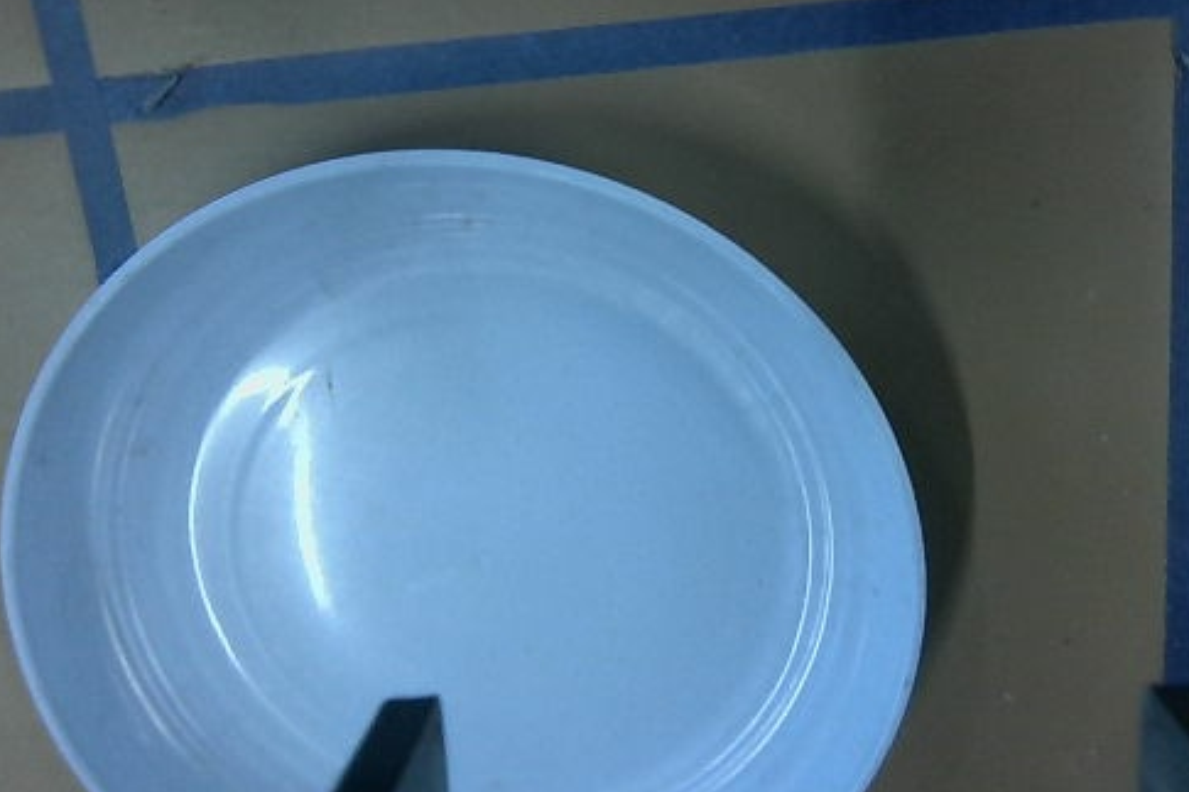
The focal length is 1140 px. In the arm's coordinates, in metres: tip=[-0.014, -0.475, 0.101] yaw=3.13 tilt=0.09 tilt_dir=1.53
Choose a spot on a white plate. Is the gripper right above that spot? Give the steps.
White plate: pixel (469, 427)
Where the gripper would land: (754, 464)
Offset right in the picture ≈ -0.065 m
Offset up in the picture ≈ 0.010 m
Picture right, in the arm's axes = (cos(yaw), sin(yaw)) = (cos(3.13), sin(3.13)) = (-1.000, 0.012)
Picture up, in the arm's axes = (-sin(yaw), cos(yaw)) = (-0.012, -1.000)
Move = offset right × picture right + offset up × picture up = -0.065 × (-1.000, 0.012) + 0.010 × (-0.012, -1.000) = (0.065, -0.011) m
New position = tip + move = (-0.014, -0.475) + (0.065, -0.011) = (0.051, -0.486) m
Distance to move = √(0.065² + (-0.011)²) = 0.066 m
Lined up (within 0.02 m)? 0.066 ≥ 0.02, so no
